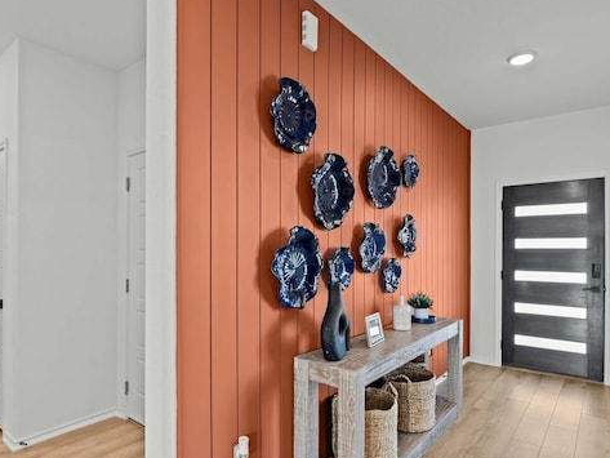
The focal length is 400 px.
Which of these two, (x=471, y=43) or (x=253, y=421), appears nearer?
(x=253, y=421)

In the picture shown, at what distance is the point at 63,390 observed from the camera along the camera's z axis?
2.70 m

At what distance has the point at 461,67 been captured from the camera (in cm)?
305

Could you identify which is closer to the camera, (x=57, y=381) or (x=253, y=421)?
(x=253, y=421)

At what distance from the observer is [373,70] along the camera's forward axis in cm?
275

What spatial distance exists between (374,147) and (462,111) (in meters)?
1.74

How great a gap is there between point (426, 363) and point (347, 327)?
143 cm

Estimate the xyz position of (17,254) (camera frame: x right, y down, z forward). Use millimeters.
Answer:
(-1875, 170, 2526)

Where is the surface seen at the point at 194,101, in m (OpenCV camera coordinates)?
(-0.43, -0.49, 1.56)

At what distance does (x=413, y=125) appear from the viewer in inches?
131

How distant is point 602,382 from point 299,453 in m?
3.45

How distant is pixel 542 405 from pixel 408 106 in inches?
104

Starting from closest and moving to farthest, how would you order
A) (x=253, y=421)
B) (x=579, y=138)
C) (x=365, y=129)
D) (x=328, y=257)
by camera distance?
(x=253, y=421), (x=328, y=257), (x=365, y=129), (x=579, y=138)

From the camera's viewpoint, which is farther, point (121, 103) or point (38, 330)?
point (121, 103)

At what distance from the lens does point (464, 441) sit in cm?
258

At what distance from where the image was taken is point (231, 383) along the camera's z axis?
5.43 feet

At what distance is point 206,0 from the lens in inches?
64.1

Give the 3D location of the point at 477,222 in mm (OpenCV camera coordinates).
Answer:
(1926, -64, 4535)

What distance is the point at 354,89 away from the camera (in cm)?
254

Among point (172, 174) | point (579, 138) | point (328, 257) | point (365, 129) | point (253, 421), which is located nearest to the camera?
point (172, 174)

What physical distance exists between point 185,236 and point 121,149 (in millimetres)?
1956

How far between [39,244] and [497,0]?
3164mm

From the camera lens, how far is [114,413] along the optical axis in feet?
9.73
